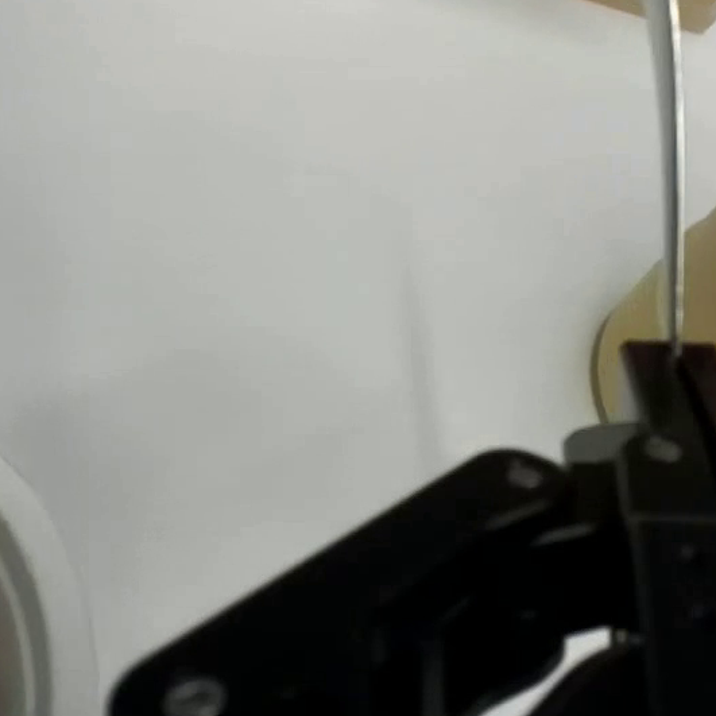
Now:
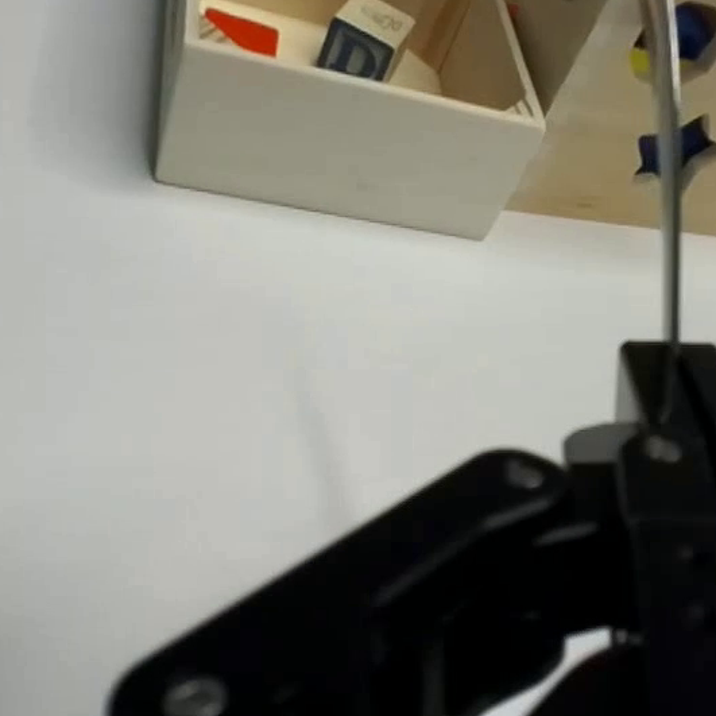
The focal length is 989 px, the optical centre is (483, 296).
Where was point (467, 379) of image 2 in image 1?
[300, 94]
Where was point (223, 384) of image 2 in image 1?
[33, 42]
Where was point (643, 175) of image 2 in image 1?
out of view
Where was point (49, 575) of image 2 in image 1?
out of view
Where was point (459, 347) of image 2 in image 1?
[306, 64]
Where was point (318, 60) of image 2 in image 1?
out of view
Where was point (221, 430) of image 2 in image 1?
[13, 80]
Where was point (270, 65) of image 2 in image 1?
out of view
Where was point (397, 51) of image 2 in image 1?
out of view
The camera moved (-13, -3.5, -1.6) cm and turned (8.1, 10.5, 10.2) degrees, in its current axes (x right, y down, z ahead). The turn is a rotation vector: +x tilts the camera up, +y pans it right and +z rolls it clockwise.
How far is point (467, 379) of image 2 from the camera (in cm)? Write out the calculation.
In image 1: (300, 94)
Lens distortion: small
With the camera's turn undone = (300, 94) rotated by (-8.1, -10.5, -10.2) degrees = (87, 282)
Shift in x = 87 − 467 = -380 px
Pixels from centre = 87 − 483 = -396 px
Depth = (focal length × move right − pixels from centre × move ahead) ÷ shift = (989 × (-13) − (-396) × (-1.6)) ÷ (-380) = (-12857 − 633.6) ÷ (-380) = -13490.6 ÷ (-380) = 35.5 cm
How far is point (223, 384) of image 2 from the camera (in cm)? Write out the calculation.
In image 1: (33, 42)
Lens distortion: small
With the camera's turn undone = (33, 42) rotated by (-8.1, -10.5, -10.2) degrees = (-225, 274)
Shift in x = -225 − 223 = -448 px
Pixels from centre = -225 − 483 = -708 px
Depth = (focal length × move right − pixels from centre × move ahead) ÷ shift = (989 × (-13) − (-708) × (-1.6)) ÷ (-448) = (-12857 − 1132.8) ÷ (-448) = -13989.8 ÷ (-448) = 31.2 cm
